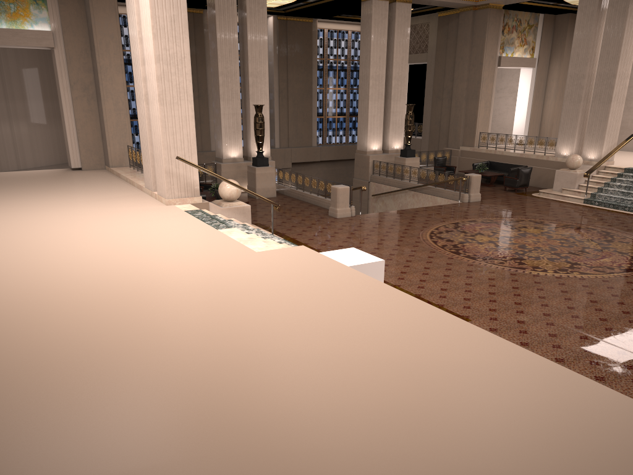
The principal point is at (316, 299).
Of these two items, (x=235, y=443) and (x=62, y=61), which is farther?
(x=62, y=61)

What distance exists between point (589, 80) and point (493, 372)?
1711 centimetres

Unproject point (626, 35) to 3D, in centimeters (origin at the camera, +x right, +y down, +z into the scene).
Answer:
(936, -798, 1644)

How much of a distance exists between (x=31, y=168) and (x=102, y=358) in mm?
20207

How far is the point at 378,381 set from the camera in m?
4.28

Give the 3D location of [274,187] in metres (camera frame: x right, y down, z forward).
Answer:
(-1.33, -3.59, 17.40)

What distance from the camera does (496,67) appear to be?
22.7 metres

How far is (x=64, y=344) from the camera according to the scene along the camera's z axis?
488cm

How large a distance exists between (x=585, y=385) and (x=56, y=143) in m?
22.7

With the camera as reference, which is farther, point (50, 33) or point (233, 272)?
point (50, 33)

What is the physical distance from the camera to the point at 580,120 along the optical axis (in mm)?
18139

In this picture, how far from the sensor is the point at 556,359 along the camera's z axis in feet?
22.4

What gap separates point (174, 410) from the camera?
3871mm

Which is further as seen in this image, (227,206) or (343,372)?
(227,206)

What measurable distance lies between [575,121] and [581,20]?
309cm

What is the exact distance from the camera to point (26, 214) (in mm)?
10074

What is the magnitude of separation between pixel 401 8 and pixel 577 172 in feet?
28.1

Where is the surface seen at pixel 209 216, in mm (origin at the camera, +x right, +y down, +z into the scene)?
(-1972, -1530, 10014)

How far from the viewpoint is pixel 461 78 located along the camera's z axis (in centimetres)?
2219

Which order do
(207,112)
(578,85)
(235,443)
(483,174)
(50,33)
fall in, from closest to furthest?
1. (235,443)
2. (50,33)
3. (578,85)
4. (483,174)
5. (207,112)

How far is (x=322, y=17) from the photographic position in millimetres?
24403

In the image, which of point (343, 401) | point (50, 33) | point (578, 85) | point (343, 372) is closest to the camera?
point (343, 401)

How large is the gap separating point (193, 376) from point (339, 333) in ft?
4.83
